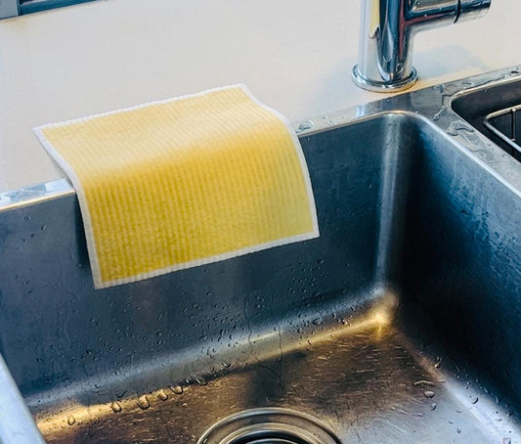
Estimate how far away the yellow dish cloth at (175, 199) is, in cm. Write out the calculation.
Edges: (80, 206), (304, 152)
Actual size ~ 20.7 cm
Size in pixels = sqrt((304 - 80)**2 + (206 - 152)**2) = 230 px
Focal length ~ 880 px
Depth = focal length * actual size / size in pixels = 880 * 20.7 / 230 = 79.2 cm
